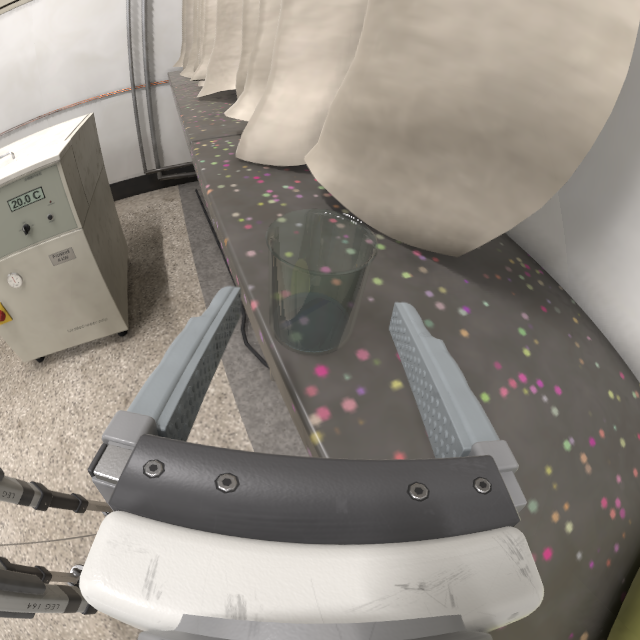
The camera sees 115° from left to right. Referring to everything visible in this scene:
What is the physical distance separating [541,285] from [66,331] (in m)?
1.504

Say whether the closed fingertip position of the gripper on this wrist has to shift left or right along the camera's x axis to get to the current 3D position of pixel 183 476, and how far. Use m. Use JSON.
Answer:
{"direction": "left", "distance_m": 0.024}

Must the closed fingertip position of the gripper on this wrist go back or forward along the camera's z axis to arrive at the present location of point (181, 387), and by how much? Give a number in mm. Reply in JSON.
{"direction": "back", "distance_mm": 79}

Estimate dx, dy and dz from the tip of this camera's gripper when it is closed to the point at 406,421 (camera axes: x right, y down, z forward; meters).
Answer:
(0.055, 0.069, 0.017)

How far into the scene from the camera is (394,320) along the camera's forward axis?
0.161 meters

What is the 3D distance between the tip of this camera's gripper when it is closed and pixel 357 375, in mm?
61

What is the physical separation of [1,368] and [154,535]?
1877 mm

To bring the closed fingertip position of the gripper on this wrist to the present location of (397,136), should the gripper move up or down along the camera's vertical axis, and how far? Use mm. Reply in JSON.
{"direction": "up", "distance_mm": 148}

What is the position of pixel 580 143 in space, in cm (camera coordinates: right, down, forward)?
(17.1, -11.6, 13.6)

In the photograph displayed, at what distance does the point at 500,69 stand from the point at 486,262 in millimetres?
207

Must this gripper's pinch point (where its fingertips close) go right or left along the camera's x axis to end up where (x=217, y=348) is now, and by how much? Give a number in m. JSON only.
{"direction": "left", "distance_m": 0.040}

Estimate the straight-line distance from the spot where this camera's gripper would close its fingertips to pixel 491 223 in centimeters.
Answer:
16.8

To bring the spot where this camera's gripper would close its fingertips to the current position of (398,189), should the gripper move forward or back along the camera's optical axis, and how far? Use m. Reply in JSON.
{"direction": "forward", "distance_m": 0.100}

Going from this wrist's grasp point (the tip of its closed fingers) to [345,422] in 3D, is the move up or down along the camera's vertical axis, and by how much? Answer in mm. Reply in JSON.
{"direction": "down", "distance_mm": 67}

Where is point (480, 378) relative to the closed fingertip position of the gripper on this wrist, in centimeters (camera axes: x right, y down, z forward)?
(12.0, 4.9, 4.3)

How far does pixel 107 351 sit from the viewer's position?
1198 millimetres

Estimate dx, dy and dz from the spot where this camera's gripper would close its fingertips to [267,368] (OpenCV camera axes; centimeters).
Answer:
(-20.9, 20.0, 108.3)

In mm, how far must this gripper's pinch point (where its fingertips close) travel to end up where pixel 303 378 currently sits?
54

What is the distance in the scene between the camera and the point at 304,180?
381mm

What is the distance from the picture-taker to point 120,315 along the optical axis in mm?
1131
